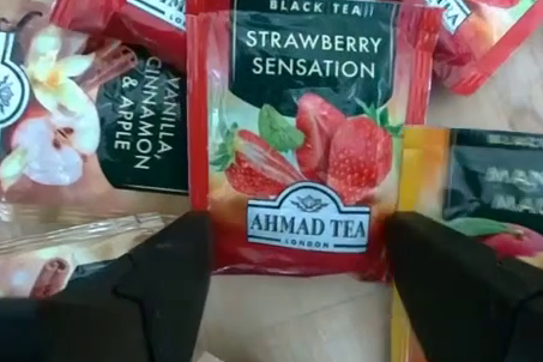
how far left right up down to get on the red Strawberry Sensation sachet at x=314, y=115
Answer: Right: 0.1 inches; up: 1.3 inches
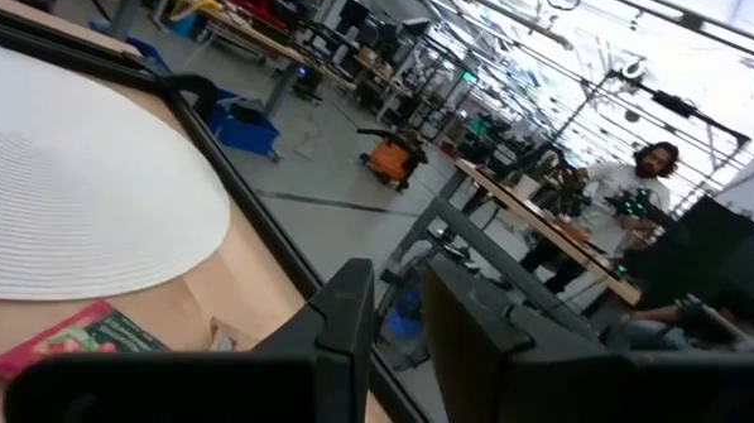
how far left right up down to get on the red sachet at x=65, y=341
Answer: Left: 7.0 inches; down: 4.0 inches
